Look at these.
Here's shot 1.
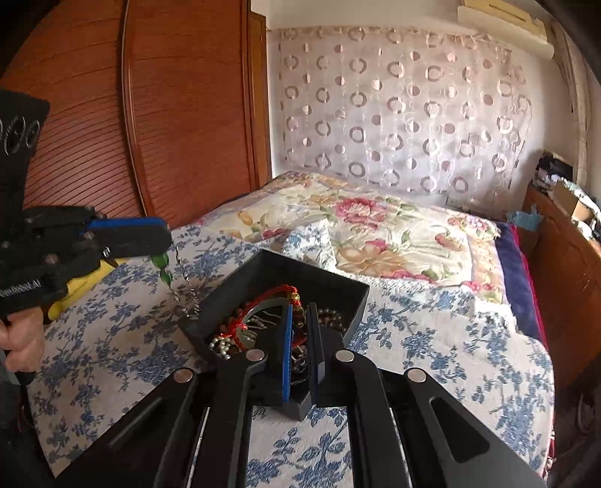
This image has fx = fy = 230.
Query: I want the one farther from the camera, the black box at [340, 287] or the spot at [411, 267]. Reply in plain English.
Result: Comparing the black box at [340, 287] with the spot at [411, 267], the object at greater depth is the spot at [411, 267].
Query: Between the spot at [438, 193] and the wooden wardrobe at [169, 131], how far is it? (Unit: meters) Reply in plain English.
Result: In the real scene, the wooden wardrobe at [169, 131] and the spot at [438, 193] are separated by 1.972 meters, point to point.
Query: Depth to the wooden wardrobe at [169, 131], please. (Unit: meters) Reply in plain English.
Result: The distance between the camera and the wooden wardrobe at [169, 131] comes out to 0.763 meters.
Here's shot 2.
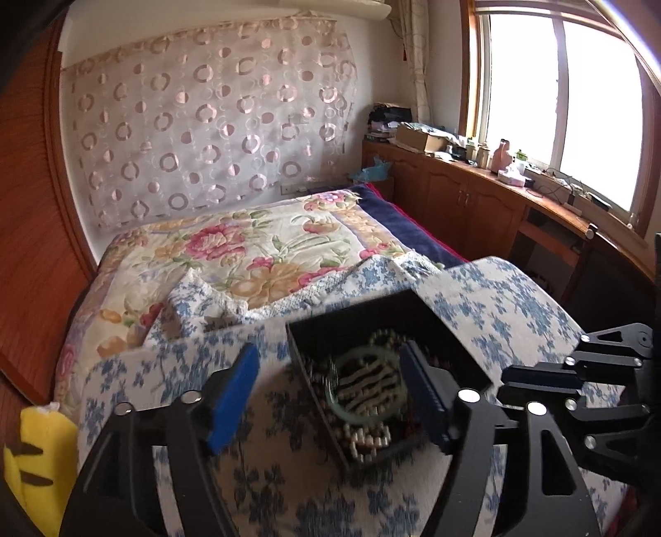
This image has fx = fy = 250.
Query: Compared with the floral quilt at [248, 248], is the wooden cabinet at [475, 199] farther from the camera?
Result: yes
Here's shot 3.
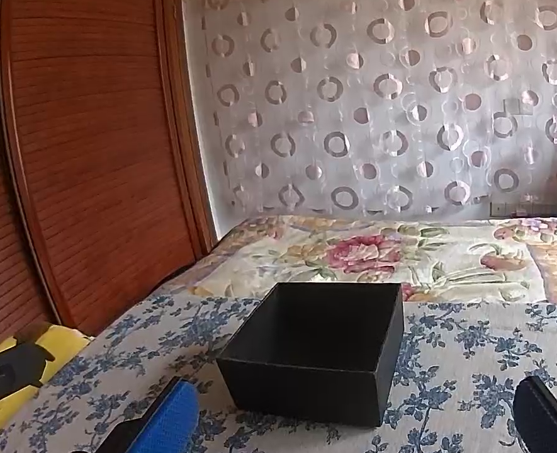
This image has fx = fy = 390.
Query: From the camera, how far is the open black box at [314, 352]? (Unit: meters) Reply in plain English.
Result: From the lens, the open black box at [314, 352] is about 0.355 meters away.
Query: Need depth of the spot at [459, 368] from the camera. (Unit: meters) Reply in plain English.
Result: The spot at [459, 368] has a depth from the camera of 0.289 meters.
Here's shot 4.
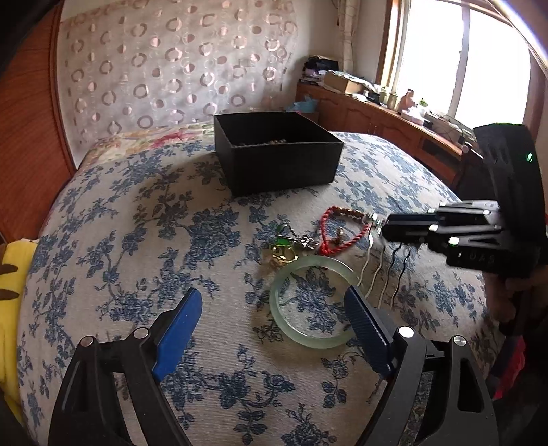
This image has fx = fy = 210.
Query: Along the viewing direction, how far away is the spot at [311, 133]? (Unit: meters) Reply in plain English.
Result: The spot at [311, 133] is at a depth of 0.263 meters.
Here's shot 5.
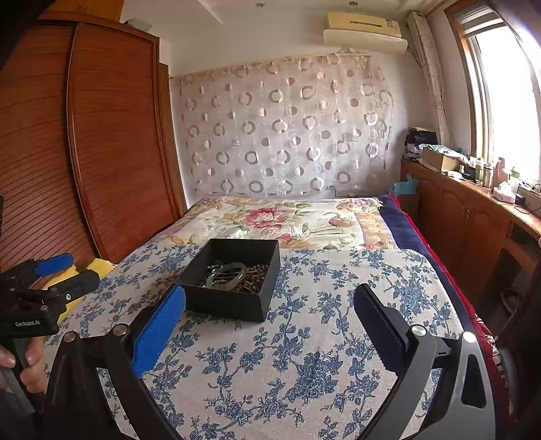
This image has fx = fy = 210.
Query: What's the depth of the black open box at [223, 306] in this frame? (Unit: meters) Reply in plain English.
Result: Along the camera's viewing axis, the black open box at [223, 306] is 0.259 meters out.
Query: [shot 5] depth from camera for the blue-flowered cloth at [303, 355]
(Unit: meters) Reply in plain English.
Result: The blue-flowered cloth at [303, 355] appears at a camera distance of 0.207 meters.
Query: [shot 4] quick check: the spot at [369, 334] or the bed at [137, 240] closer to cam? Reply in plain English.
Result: From the camera's viewpoint, the closer of the spot at [369, 334] and the bed at [137, 240] is the spot at [369, 334].
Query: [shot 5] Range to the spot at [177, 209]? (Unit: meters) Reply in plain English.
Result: The spot at [177, 209] is at a depth of 1.460 meters.
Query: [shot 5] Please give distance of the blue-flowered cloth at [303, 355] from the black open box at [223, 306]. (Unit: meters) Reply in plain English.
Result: The distance from the blue-flowered cloth at [303, 355] to the black open box at [223, 306] is 0.122 meters.
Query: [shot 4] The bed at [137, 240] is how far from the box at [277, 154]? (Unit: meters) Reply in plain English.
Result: In the real scene, the box at [277, 154] and the bed at [137, 240] are separated by 0.156 meters, point to point.
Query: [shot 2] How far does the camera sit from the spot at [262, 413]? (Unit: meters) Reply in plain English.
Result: The depth of the spot at [262, 413] is 0.196 meters.
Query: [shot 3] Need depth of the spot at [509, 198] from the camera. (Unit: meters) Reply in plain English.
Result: The z-distance from the camera to the spot at [509, 198] is 1.887 meters.
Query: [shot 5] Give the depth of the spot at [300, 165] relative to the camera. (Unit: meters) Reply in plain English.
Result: Looking through the camera, the spot at [300, 165] is about 2.071 meters away.
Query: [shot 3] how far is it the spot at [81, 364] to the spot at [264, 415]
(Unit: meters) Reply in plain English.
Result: The vector from the spot at [81, 364] to the spot at [264, 415] has a length of 0.273 meters.
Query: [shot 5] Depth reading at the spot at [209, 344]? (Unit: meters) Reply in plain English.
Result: Measured from the camera, the spot at [209, 344] is 0.232 meters away.
